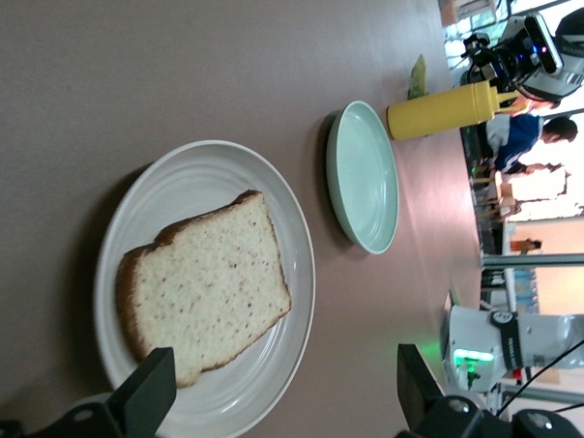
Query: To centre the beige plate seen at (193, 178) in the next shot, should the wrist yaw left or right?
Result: left
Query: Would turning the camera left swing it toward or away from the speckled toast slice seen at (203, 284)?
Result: toward
